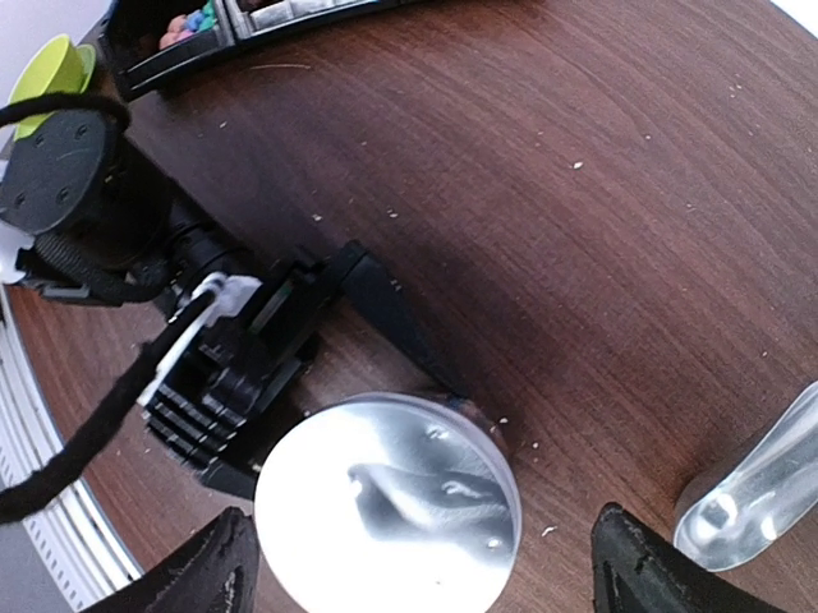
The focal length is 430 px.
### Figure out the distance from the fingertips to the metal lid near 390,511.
About 30 mm

